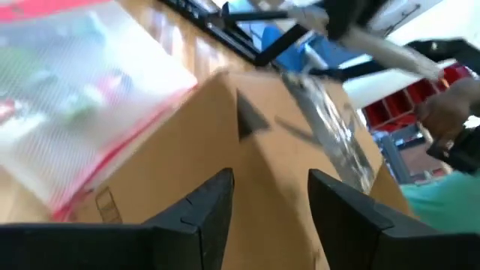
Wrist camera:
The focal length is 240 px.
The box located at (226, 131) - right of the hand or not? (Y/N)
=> N
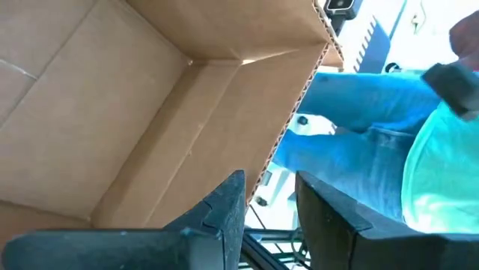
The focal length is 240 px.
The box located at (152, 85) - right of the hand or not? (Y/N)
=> N
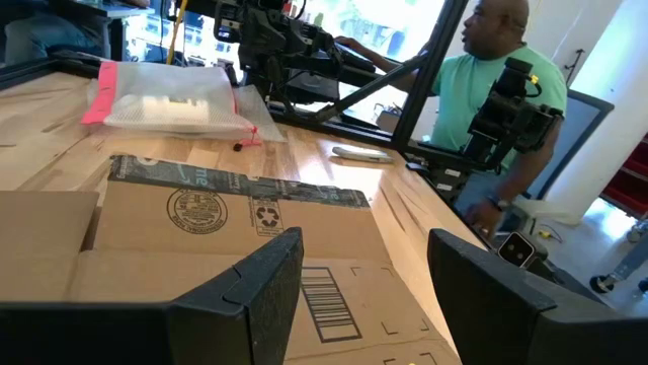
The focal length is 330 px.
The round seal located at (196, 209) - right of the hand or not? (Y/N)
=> N
